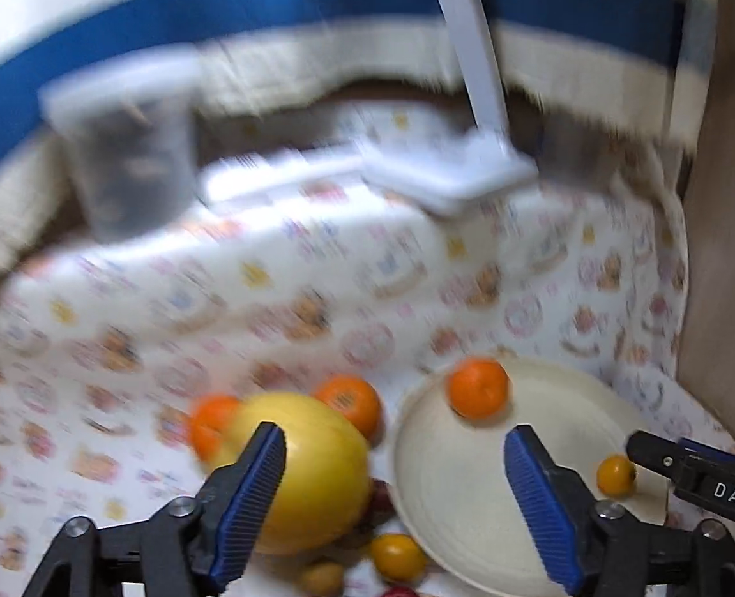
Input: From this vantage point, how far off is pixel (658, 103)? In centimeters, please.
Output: 19.0 cm
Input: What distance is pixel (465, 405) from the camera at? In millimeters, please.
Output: 263 mm
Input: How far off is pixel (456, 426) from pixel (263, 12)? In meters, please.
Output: 0.303 m
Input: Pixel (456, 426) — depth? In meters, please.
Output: 0.266 m
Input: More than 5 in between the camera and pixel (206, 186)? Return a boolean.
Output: true
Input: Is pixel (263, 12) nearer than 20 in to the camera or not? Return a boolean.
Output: true
